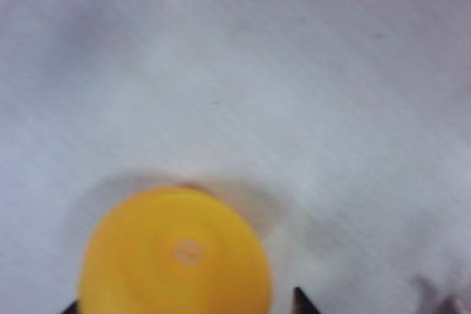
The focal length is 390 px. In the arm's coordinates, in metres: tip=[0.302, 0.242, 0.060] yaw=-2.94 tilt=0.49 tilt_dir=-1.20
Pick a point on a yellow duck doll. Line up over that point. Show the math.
Yellow duck doll: at (176, 267)
Where the gripper would land: (198, 293)
Gap right in the picture ≈ -0.004 m
Gap up in the picture ≈ 0.009 m
Picture right, in the arm's axes = (cos(yaw), sin(yaw)) = (cos(-2.94), sin(-2.94)) = (-0.980, -0.200)
Picture up, in the arm's axes = (-sin(yaw), cos(yaw)) = (0.200, -0.980)
Move = gap right × picture right + gap up × picture up = -0.004 × (-0.980, -0.200) + 0.009 × (0.200, -0.980) = (0.006, -0.008) m
Goal = tip + move = (0.302, 0.242) + (0.006, -0.008) = (0.308, 0.234) m
Length of the move = √(0.006² + (-0.008)²) = 0.010 m
Lined up before the move (within 0.02 m)? 0.010 < 0.02, so yes
